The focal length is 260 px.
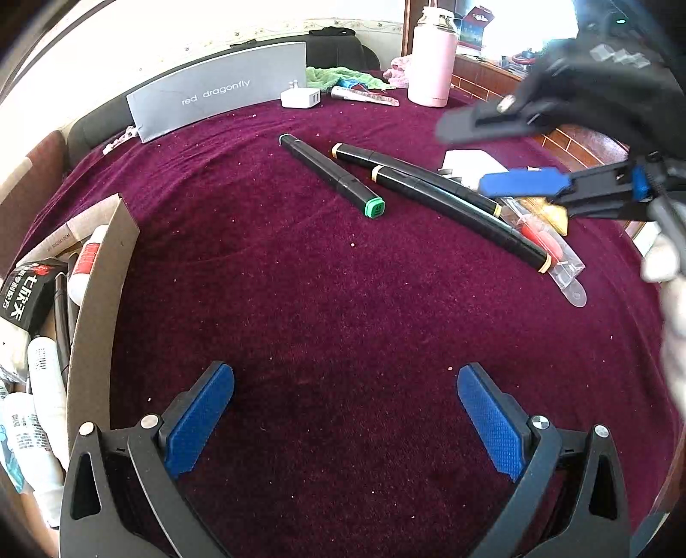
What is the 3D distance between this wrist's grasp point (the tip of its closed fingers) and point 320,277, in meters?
0.044

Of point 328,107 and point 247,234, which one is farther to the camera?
point 328,107

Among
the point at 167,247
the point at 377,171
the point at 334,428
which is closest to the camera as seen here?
the point at 334,428

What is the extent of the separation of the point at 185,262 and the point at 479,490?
0.668 feet

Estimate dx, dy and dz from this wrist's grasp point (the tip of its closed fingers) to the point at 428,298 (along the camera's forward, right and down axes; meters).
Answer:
(0.002, 0.045, -0.030)

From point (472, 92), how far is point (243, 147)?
3.510ft

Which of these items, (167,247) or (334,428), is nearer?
(334,428)

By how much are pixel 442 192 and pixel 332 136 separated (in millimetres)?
146

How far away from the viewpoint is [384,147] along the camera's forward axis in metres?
0.228

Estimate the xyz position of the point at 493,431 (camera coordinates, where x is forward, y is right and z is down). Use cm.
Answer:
(7.0, 5.2, 4.9)

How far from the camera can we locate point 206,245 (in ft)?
0.507

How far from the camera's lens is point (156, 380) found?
0.104 m

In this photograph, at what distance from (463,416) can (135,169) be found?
0.405 m

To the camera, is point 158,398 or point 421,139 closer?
point 158,398

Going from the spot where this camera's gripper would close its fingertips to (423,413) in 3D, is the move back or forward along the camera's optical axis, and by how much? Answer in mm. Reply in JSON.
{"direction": "back", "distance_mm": 30}

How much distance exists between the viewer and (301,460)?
8.9 centimetres

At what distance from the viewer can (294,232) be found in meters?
0.159

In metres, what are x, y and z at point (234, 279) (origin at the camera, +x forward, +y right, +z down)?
(0.139, -0.061, -0.006)

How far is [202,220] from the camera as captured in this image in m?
0.168

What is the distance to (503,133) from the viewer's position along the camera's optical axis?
3.06 inches

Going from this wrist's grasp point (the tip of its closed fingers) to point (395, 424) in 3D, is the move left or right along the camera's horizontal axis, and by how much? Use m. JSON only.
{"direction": "right", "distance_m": 0.022}

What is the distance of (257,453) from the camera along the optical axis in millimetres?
90

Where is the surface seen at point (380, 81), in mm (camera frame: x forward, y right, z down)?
(374, 70, -389)

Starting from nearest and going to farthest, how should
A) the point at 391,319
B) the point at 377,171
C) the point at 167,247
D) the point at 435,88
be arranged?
the point at 391,319 < the point at 167,247 < the point at 377,171 < the point at 435,88

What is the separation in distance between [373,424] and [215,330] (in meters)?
0.088

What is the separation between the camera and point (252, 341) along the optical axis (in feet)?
0.389
